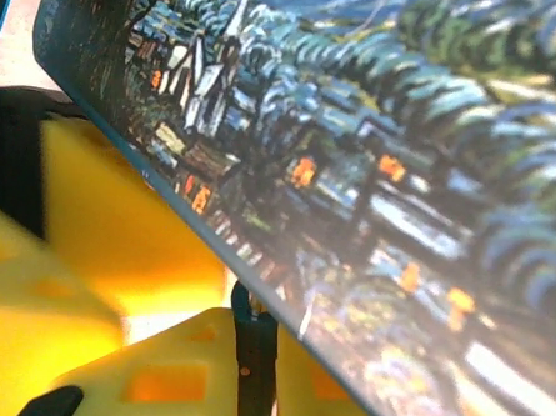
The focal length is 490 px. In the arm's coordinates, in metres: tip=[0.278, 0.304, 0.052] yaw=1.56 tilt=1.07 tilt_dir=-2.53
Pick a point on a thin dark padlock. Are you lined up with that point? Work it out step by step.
Thin dark padlock: pixel (255, 370)
Spot straight below the gripper: (256, 332)
Error right in the image: about 0.009 m
Error up in the image: about -0.005 m
Image right, in the arm's axes = (cos(yaw), sin(yaw)) = (cos(1.56), sin(1.56)) = (0.011, 1.000)
Image up, in the arm's axes = (-sin(yaw), cos(yaw)) = (-1.000, 0.011)
Move = error right * image right + error up * image up = 0.009 * (0.011, 1.000) + (-0.005) * (-1.000, 0.011) = (0.005, 0.009) m
New position = tip + move = (0.278, 0.304) + (0.005, 0.009) = (0.283, 0.313) m
Length of the move = sqrt(0.005^2 + 0.009^2) = 0.010 m
Lined up (within 0.02 m)? 0.010 < 0.02, so yes
